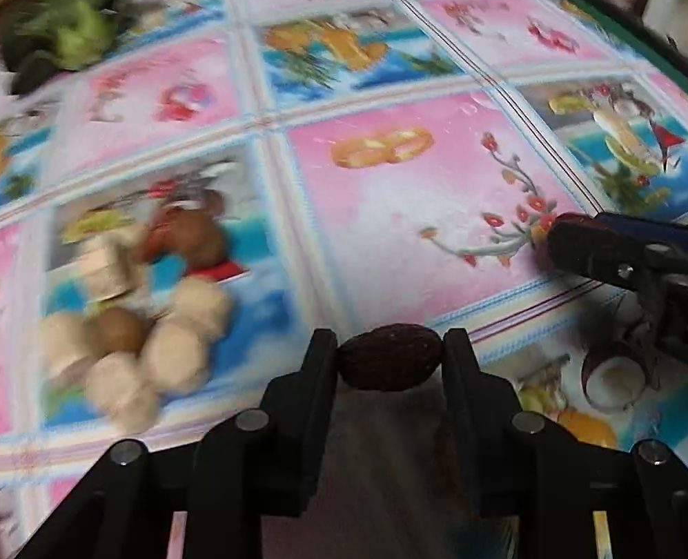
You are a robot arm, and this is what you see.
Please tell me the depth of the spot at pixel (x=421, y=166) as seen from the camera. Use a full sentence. The estimated depth of the spot at pixel (x=421, y=166) from the camera is 20.2 cm.
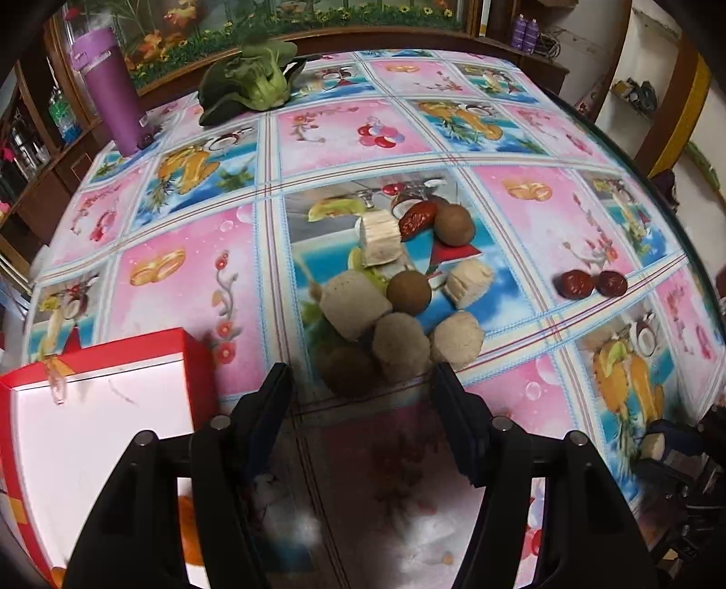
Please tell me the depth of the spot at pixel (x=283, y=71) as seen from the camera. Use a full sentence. The estimated depth of the spot at pixel (x=283, y=71) from the camera is 24.2 cm.
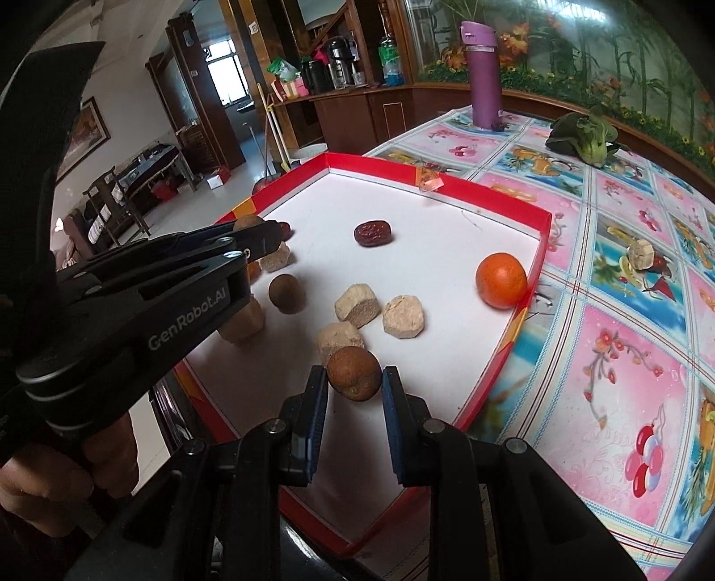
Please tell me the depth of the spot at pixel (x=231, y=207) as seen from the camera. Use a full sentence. The estimated depth of the spot at pixel (x=231, y=207) from the camera is 217.8 cm.
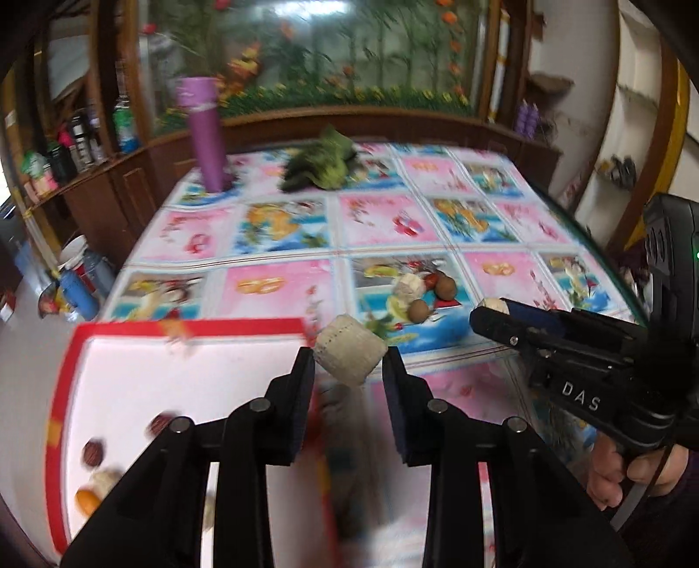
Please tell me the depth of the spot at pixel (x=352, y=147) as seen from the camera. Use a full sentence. The estimated depth of the spot at pixel (x=352, y=147) from the camera is 41.1 cm.
